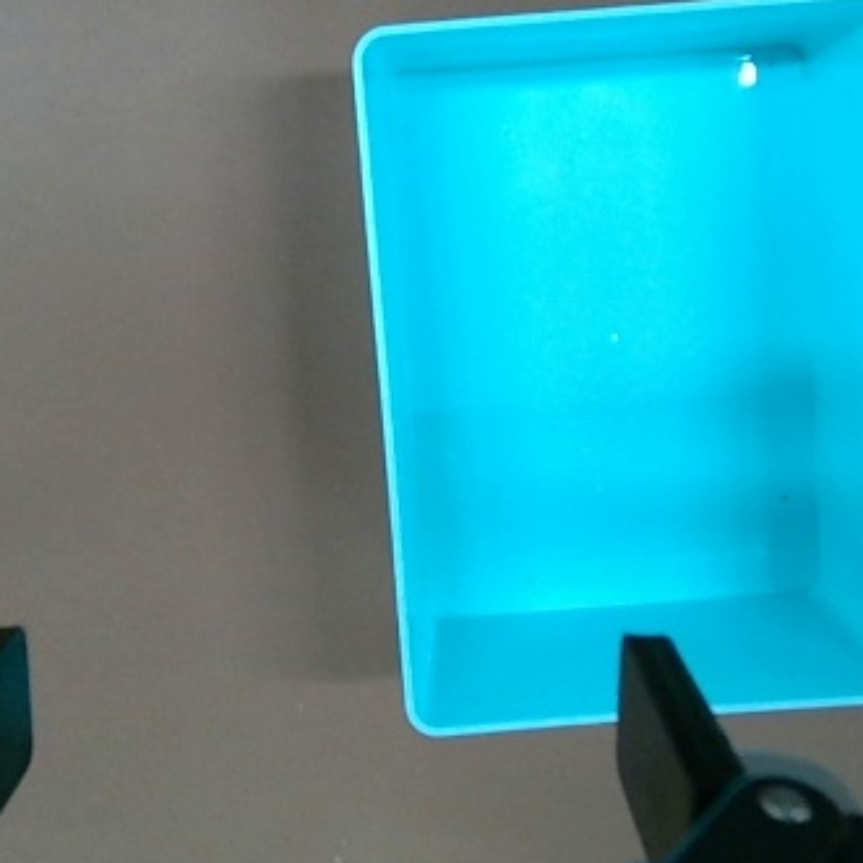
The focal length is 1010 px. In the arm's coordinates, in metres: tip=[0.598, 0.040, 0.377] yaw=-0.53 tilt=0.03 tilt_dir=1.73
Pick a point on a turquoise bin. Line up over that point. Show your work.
Turquoise bin: at (645, 220)
Going straight down, the gripper lands at: (380, 374)
Error right in the picture ≈ 0.136 m
Error up in the picture ≈ 0.061 m
Picture right, in the arm's axes = (cos(yaw), sin(yaw)) = (cos(-0.53), sin(-0.53)) = (0.863, -0.506)
Picture up, in the arm's axes = (-sin(yaw), cos(yaw)) = (0.506, 0.863)
Move = error right * picture right + error up * picture up = 0.136 * (0.863, -0.506) + 0.061 * (0.506, 0.863) = (0.148, -0.016) m
Goal = tip + move = (0.598, 0.040) + (0.148, -0.016) = (0.746, 0.024) m
Length of the move = sqrt(0.148^2 + (-0.016)^2) = 0.149 m
Lined up before moving (within 0.02 m)? 0.149 >= 0.02, so no
